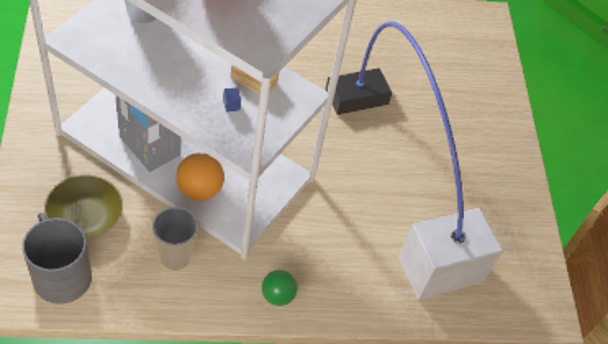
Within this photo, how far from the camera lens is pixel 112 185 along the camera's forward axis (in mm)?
1368

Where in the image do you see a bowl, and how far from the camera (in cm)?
(86,203), 136.8 cm

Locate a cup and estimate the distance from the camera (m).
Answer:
(174, 231), 1.320 m

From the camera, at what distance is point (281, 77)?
1284 millimetres

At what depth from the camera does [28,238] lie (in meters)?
1.218

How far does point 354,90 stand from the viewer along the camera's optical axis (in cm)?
153.9

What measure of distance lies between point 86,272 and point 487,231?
0.617 meters

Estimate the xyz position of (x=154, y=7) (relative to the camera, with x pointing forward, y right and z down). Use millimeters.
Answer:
(1047, -183, -202)

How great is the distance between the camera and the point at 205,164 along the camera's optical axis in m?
1.340

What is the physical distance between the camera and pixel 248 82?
1.256 meters

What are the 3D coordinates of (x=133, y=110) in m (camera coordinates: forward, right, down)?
(1.319, -0.266, -0.095)

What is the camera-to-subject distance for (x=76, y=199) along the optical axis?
1372 millimetres

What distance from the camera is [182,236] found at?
52.24 inches

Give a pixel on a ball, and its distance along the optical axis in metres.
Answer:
[279,287], 1.267 metres

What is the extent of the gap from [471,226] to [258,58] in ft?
1.594
